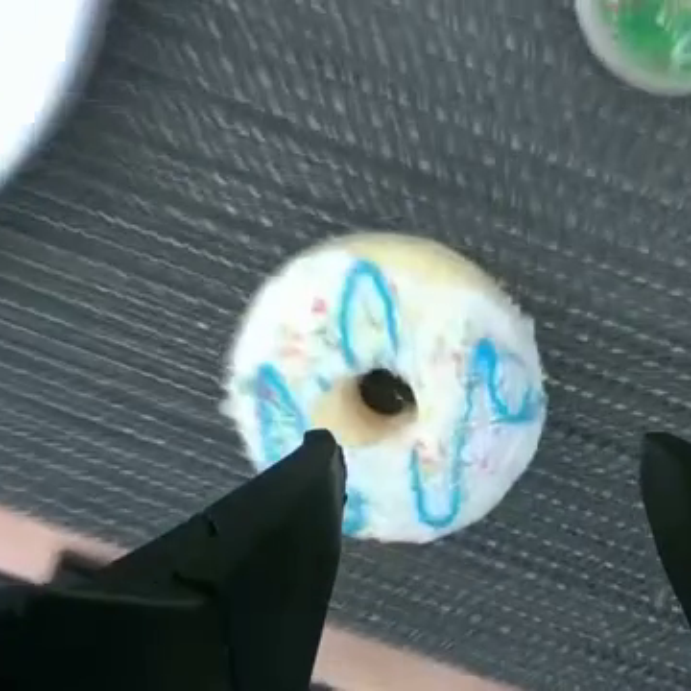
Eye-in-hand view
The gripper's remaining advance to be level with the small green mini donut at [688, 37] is 5.7 centimeters.
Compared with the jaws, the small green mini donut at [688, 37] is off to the right.
